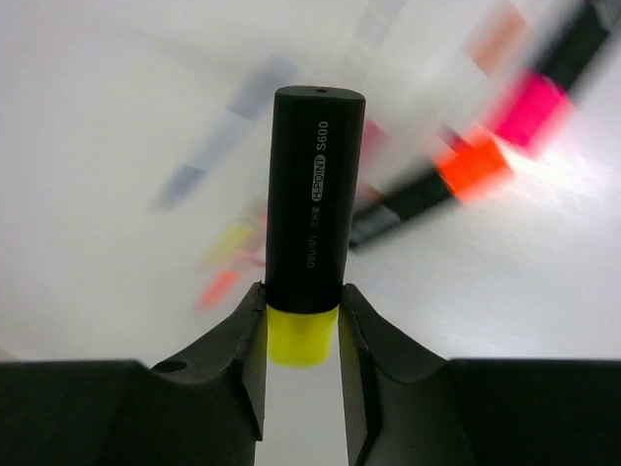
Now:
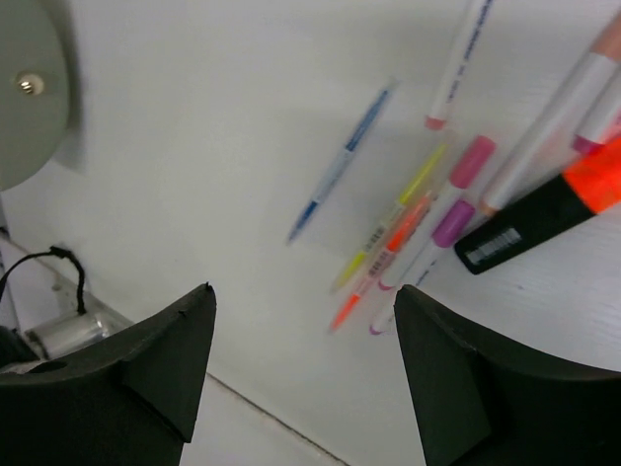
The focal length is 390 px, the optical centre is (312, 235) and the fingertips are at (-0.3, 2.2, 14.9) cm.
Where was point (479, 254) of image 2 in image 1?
[360, 233]
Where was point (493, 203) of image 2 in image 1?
[379, 188]
